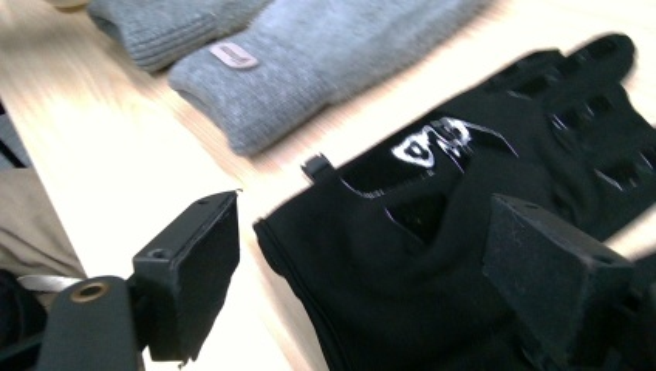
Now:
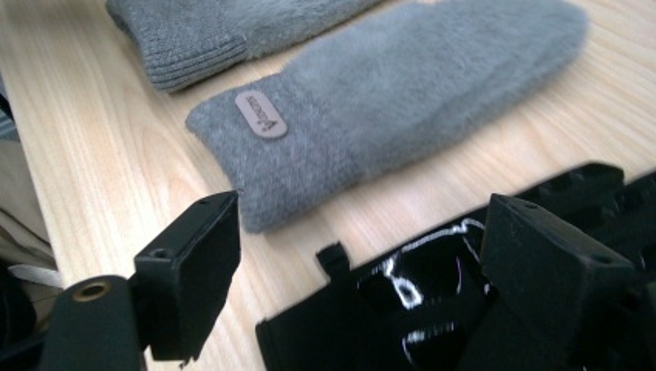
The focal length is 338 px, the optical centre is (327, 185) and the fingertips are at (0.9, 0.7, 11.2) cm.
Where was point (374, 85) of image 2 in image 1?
[329, 18]
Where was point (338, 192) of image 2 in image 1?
[312, 112]
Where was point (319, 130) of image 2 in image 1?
[287, 60]
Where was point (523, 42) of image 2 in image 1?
out of view
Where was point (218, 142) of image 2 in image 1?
[198, 79]
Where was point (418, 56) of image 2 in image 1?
out of view
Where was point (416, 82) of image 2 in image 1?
[366, 8]
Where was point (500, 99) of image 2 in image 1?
[443, 17]
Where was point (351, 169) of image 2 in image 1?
[321, 86]
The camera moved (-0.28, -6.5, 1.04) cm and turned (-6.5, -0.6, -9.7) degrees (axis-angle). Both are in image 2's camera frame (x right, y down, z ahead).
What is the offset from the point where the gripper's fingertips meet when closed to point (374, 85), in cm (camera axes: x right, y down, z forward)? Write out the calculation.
Match in image 1: (329, 18)
Lens distortion: small
With the camera's turn undone = (329, 18) rotated by (6.5, 0.6, 9.7) degrees = (366, -29)
Disparity in y = -29 - 85 = -114 px
Pixels from centre = -29 - 185 = -214 px
Depth = (focal length * move down - pixels from centre * move ahead) / disparity = (338 * (-6.5) - (-214) * 1.04) / (-114) = (-2197 - (-222.56)) / (-114) = -1974.44 / (-114) = 17.3 cm
Right of the camera = (x - centre x) * depth / focal length = (374 - 327) * 17.3 / 338 = 2.4 cm
Down from the camera = (y - centre y) * depth / focal length = (85 - 185) * 17.3 / 338 = -5.1 cm
From the fingertips = (right, down, depth) - fingertips = (2.4, -5.1, 17.3) - (0.9, 0.7, 11.2) = (1.5, -5.8, 6.1) cm
Between the fingers? no
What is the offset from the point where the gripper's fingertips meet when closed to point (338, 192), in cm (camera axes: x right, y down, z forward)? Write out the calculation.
Match in image 1: (312, 112)
Lens distortion: small
With the camera's turn undone = (312, 112) rotated by (6.5, 0.6, 9.7) degrees = (331, 70)
Disparity in y = 70 - 192 = -122 px
Pixels from centre = 70 - 185 = -115 px
Depth = (focal length * move down - pixels from centre * move ahead) / disparity = (338 * (-6.5) - (-115) * 1.04) / (-122) = (-2197 - (-119.6)) / (-122) = -2077.4 / (-122) = 17.0 cm
Right of the camera = (x - centre x) * depth / focal length = (338 - 327) * 17.0 / 338 = 0.6 cm
Down from the camera = (y - centre y) * depth / focal length = (192 - 185) * 17.0 / 338 = 0.4 cm
From the fingertips = (right, down, depth) - fingertips = (0.6, 0.4, 17.0) - (0.9, 0.7, 11.2) = (-0.3, -0.3, 5.8) cm
Between the fingers? no
